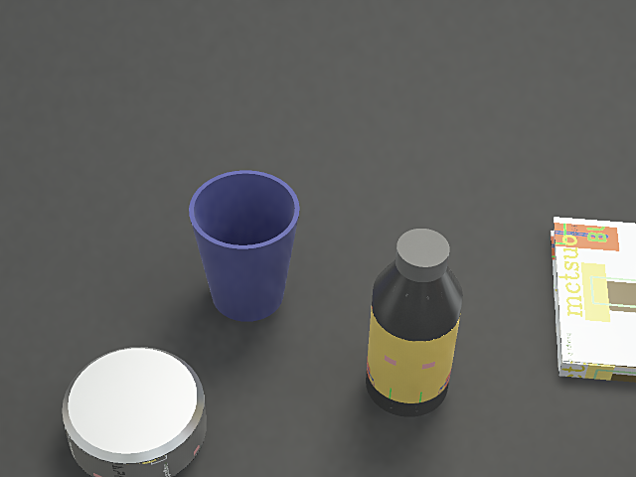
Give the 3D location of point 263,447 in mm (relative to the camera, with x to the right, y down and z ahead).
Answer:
(-33, 129, 723)

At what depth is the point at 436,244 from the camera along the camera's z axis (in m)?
0.67

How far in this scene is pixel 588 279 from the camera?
0.80m

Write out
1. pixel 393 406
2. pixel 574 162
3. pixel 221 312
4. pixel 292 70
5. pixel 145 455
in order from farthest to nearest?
pixel 292 70 → pixel 574 162 → pixel 221 312 → pixel 393 406 → pixel 145 455

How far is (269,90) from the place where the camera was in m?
0.96

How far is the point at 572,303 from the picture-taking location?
78.8 centimetres

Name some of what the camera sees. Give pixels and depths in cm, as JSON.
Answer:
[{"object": "bottle", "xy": [413, 326], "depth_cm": 67.6}, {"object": "can", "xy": [135, 414], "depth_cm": 69.6}]

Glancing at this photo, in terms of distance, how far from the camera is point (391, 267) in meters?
0.68

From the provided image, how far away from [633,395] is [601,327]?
0.160 ft

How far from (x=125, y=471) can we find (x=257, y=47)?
0.44 meters

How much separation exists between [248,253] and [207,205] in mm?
59

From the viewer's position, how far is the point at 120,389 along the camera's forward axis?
0.71 m

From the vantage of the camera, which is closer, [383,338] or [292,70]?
[383,338]

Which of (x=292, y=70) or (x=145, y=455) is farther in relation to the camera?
(x=292, y=70)

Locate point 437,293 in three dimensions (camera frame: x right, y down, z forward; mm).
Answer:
(69, 32, 671)

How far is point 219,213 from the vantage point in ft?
2.56

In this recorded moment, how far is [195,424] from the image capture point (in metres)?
0.70

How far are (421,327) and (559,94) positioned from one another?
35.9 cm
